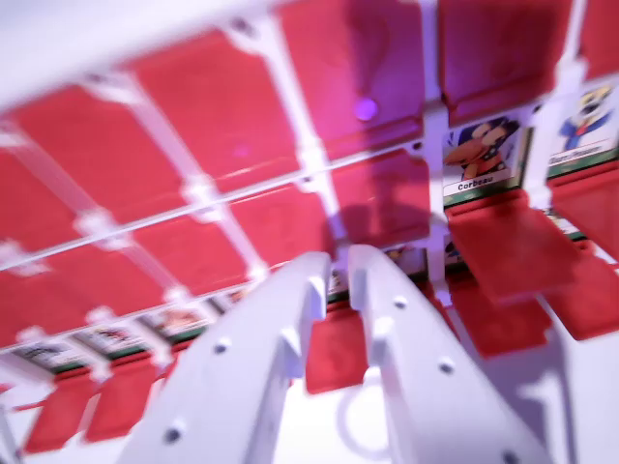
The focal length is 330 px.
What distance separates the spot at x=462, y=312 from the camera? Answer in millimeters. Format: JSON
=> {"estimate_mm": 129}
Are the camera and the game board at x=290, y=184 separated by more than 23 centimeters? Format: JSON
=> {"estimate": false}
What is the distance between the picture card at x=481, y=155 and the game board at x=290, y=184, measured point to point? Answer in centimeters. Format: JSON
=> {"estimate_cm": 5.8}
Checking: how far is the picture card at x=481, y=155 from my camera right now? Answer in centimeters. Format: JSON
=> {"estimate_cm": 10.1}
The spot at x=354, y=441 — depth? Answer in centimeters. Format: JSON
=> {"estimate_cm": 16.1}
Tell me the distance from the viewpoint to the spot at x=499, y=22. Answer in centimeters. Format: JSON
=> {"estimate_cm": 6.9}
